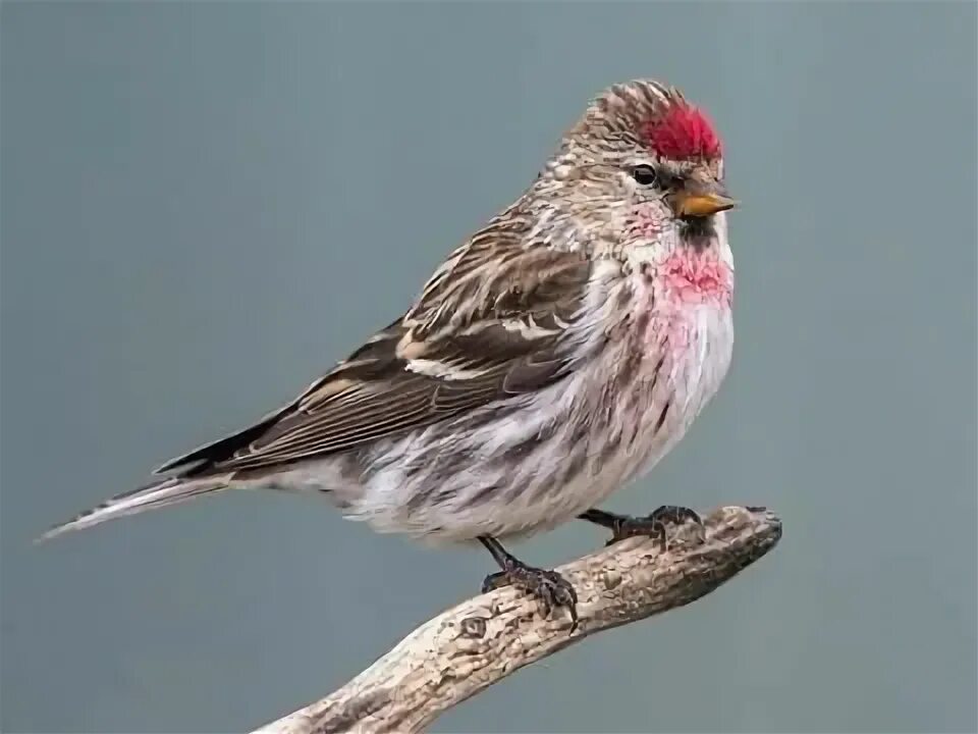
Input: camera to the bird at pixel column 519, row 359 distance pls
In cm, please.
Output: 31 centimetres
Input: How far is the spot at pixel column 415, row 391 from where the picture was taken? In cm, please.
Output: 31 centimetres
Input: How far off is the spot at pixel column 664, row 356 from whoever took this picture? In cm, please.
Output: 30 centimetres
